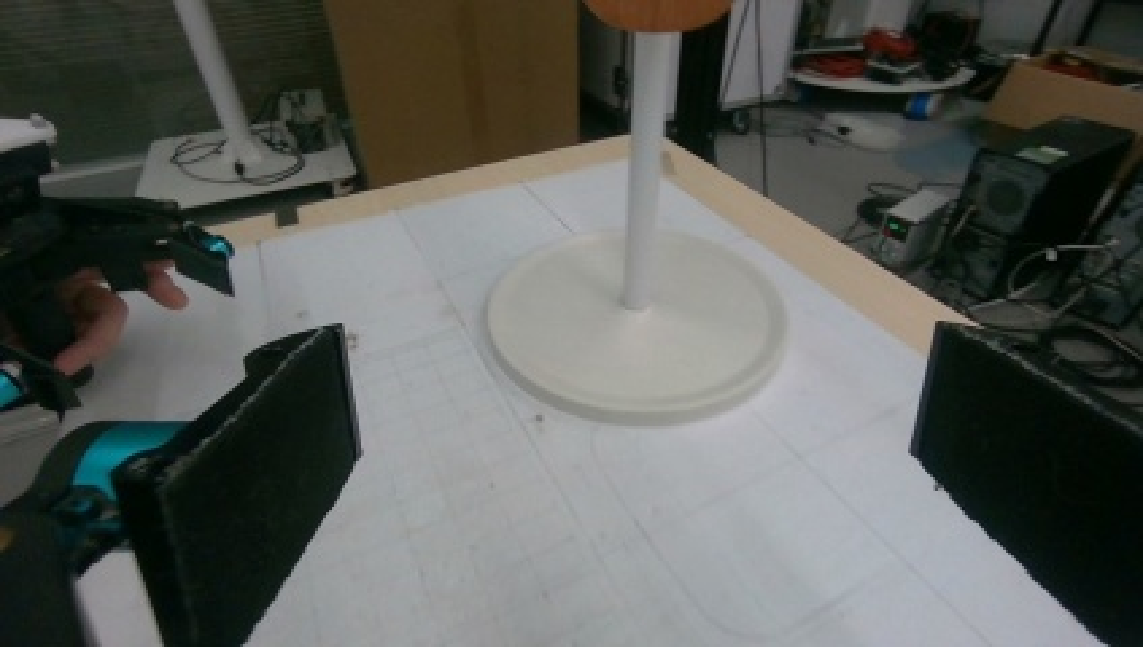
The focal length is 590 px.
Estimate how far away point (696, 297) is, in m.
0.419
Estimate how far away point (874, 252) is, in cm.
162.1
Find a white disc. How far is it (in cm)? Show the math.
Pixel: (661, 365)
Edges: (489, 327), (785, 327)
Apparent span = 785 - 489 = 296 px
Physical span ≈ 19.8 cm
Distance = focal length * physical span / apparent span = 590 * 19.8 / 296 = 39.5 cm
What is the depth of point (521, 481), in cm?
31.1
